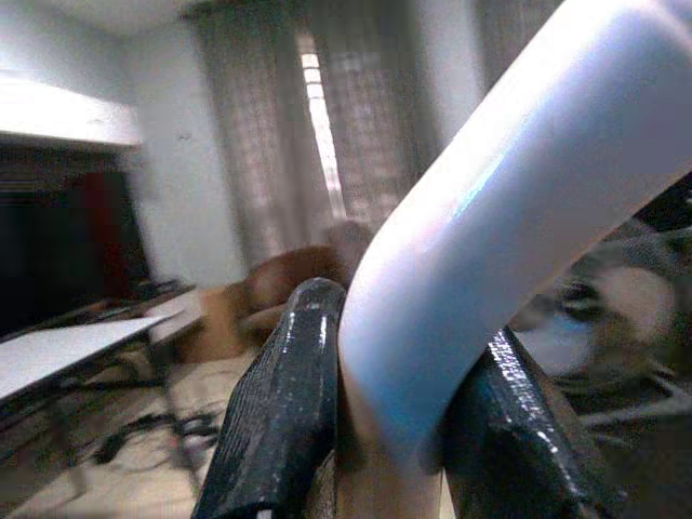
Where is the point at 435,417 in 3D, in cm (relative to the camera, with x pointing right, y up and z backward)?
(1.3, -2.4, -6.5)

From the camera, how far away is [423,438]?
2.60 inches

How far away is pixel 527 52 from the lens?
2.45 inches

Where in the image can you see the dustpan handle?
(509,207)

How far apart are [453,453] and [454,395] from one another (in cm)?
1.0

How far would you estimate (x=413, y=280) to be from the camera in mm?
60

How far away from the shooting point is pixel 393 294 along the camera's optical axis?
62mm

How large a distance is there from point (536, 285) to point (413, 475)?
0.035 metres

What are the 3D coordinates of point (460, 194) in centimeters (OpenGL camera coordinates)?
(1.5, 0.8, -5.9)

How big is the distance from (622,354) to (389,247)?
3.358 ft

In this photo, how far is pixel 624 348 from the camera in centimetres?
89.3

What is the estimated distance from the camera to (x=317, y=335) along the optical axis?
2.61 inches

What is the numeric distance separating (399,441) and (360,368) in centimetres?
1.3

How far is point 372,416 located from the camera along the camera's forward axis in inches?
2.54

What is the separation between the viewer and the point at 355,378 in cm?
6.5
